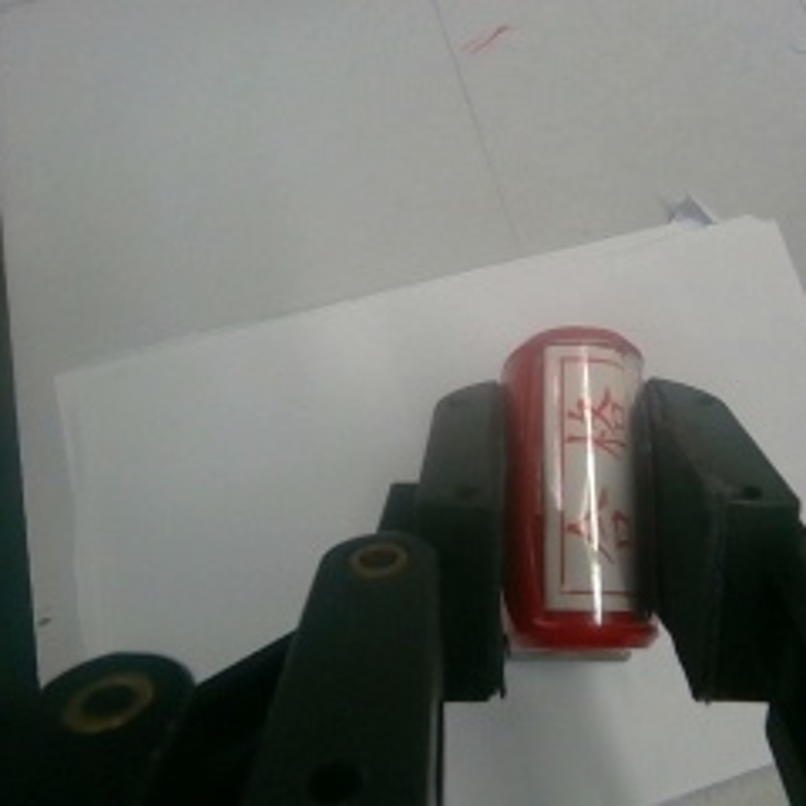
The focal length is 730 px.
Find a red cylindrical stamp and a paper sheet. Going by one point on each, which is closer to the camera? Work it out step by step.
Red cylindrical stamp: pixel (575, 609), depth ≈ 8.4 cm
Paper sheet: pixel (246, 431), depth ≈ 14.2 cm
Depths: 8.4 < 14.2
Answer: red cylindrical stamp
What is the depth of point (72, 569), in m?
0.133
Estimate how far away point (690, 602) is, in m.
0.078
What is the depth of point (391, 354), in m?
0.147
